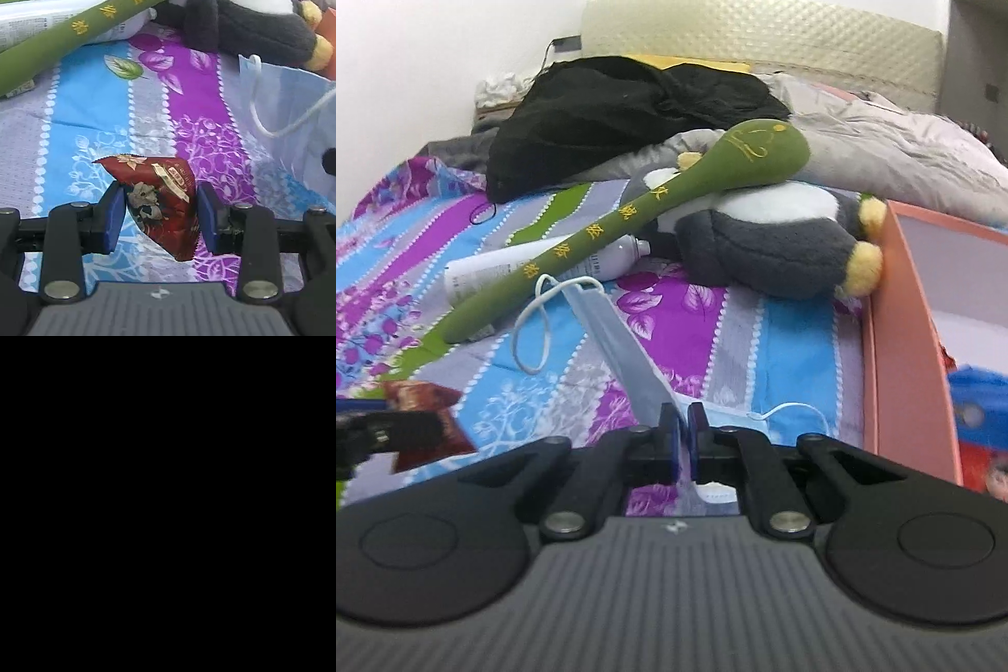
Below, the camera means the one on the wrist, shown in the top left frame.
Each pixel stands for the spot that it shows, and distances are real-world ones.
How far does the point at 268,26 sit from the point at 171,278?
1.026 feet

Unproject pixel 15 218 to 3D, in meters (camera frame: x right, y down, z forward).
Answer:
(-0.045, 0.017, 0.093)

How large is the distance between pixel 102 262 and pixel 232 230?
0.494 ft

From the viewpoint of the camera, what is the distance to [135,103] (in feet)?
1.10

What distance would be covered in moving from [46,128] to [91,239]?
208mm

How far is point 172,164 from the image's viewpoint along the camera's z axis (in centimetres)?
15.7

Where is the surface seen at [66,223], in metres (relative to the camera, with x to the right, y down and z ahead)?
(-0.029, 0.017, 0.094)

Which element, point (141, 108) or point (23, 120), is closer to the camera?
point (23, 120)

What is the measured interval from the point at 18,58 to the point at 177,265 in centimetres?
23.1

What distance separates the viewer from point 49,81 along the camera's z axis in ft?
1.04

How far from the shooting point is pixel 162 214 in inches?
5.84

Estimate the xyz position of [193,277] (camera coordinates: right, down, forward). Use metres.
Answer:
(0.019, 0.085, 0.249)

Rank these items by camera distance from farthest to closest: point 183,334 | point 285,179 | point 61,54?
1. point 285,179
2. point 61,54
3. point 183,334

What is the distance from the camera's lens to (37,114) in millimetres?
287

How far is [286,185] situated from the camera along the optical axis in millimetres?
332

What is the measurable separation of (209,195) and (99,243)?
5.0 cm

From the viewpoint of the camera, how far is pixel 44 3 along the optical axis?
30.9cm

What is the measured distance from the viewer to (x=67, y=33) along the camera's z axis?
11.79 inches

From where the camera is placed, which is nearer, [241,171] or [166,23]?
[241,171]

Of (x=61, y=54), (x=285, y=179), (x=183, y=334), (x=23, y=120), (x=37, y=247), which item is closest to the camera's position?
(x=183, y=334)

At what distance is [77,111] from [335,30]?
1.201ft

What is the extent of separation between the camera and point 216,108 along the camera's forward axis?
37.7 centimetres

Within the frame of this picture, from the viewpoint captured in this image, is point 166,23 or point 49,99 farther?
point 166,23
